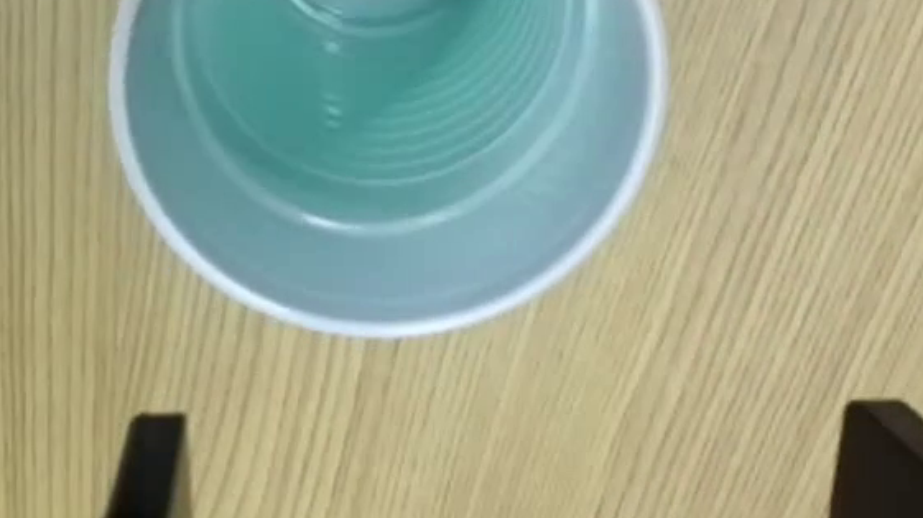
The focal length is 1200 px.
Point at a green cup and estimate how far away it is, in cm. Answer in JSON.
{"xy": [389, 43], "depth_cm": 30.9}
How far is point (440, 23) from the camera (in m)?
0.303
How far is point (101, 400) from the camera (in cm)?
38.9
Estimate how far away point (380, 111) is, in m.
0.286
